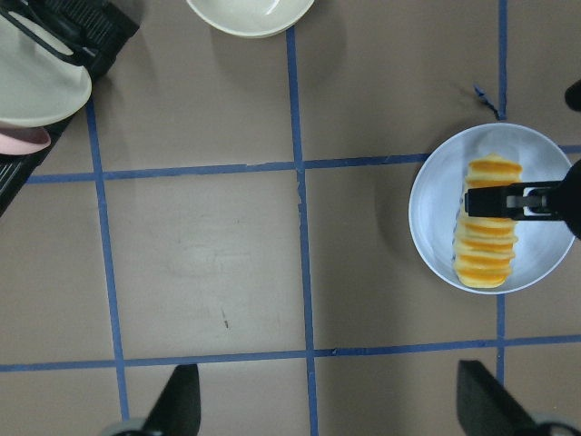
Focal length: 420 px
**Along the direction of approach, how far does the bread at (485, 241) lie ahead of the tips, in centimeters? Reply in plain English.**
The remaining forward travel before the fingers are even with the bread at (485, 241) is 31 centimeters.

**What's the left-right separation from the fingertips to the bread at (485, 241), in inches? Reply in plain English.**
The side-to-side move that centers the gripper on the bread at (485, 241) is 8 inches to the right.

